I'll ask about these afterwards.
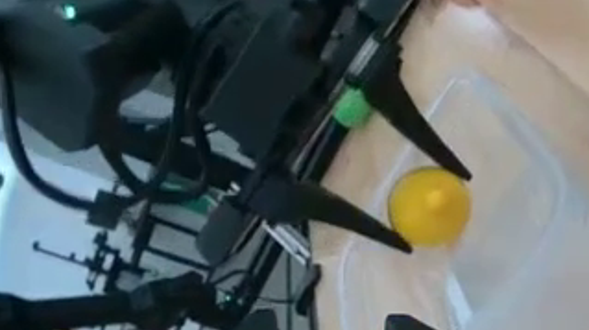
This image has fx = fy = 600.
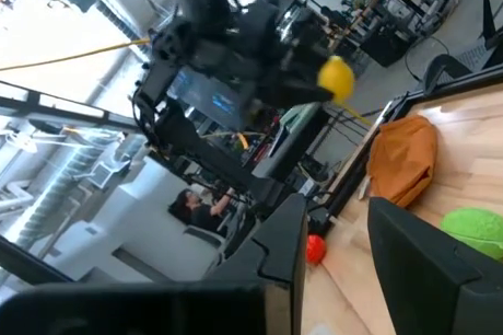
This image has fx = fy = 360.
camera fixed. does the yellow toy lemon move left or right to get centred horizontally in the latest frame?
Left
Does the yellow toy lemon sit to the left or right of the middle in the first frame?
Right
